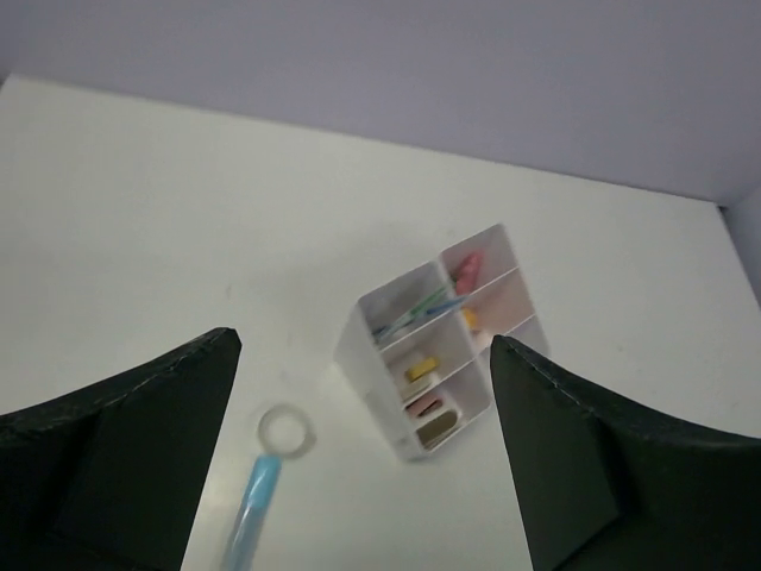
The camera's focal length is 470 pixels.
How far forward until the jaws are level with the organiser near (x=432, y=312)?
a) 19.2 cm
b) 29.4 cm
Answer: a
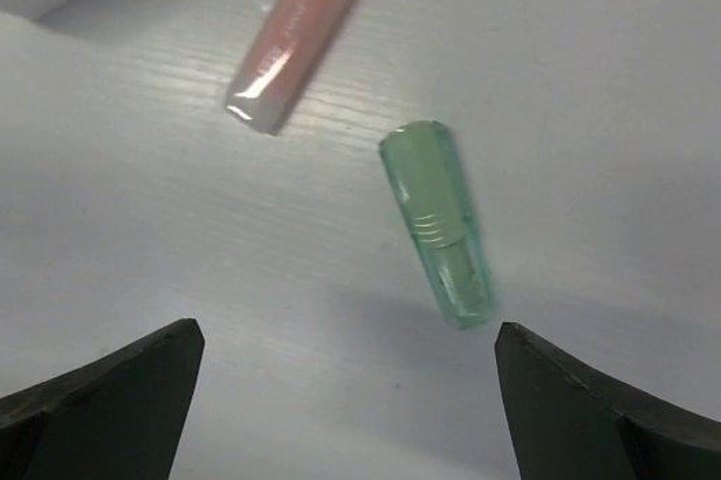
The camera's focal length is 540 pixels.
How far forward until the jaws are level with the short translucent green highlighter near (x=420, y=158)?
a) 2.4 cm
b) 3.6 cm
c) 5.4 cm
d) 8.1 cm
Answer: d
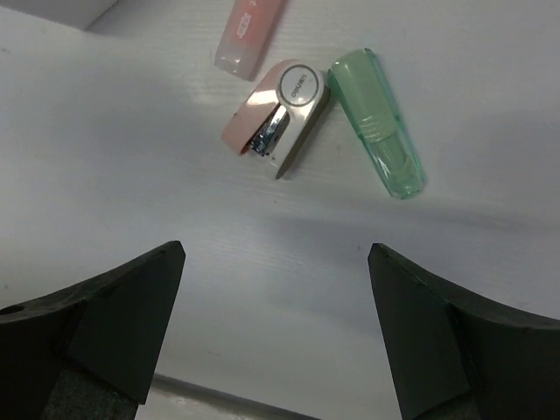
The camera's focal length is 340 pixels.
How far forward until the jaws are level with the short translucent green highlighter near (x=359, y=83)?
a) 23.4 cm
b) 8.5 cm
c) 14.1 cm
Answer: b
